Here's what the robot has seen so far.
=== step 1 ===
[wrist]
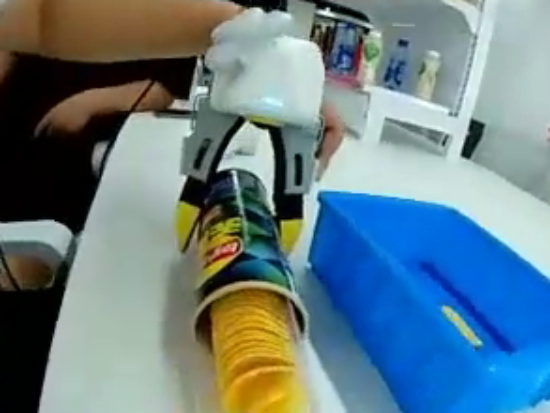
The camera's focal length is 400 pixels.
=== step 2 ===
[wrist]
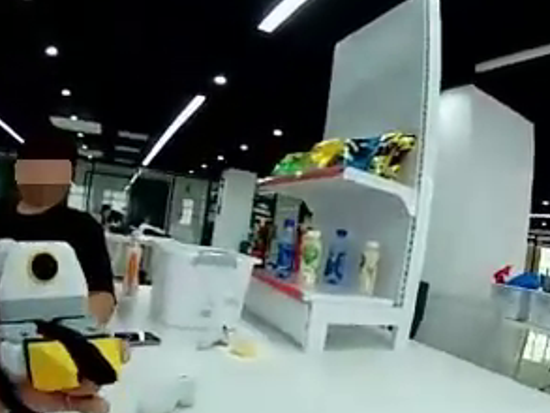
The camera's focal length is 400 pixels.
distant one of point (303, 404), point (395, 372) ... point (395, 372)
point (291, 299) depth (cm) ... 117.5
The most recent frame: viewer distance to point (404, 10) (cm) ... 141.6
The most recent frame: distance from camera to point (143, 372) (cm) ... 71.5
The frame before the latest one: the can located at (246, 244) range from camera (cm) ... 24.9
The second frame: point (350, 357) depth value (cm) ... 105.5
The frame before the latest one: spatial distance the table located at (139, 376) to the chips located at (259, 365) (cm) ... 8.6
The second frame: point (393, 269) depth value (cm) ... 125.6
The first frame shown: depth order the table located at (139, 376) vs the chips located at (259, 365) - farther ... table
